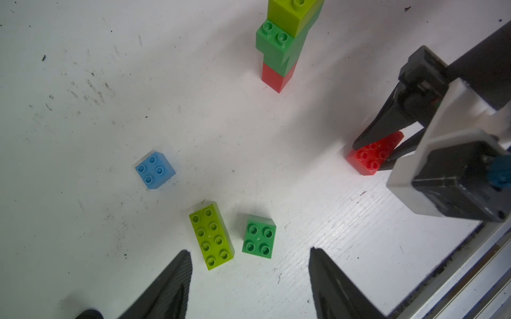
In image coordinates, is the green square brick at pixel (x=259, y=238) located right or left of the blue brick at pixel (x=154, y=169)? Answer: Right
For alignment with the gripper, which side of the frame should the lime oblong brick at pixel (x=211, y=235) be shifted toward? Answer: Right
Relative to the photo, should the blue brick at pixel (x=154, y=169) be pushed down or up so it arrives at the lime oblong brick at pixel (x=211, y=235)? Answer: Down
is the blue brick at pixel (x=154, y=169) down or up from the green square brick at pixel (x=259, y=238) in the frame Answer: Up
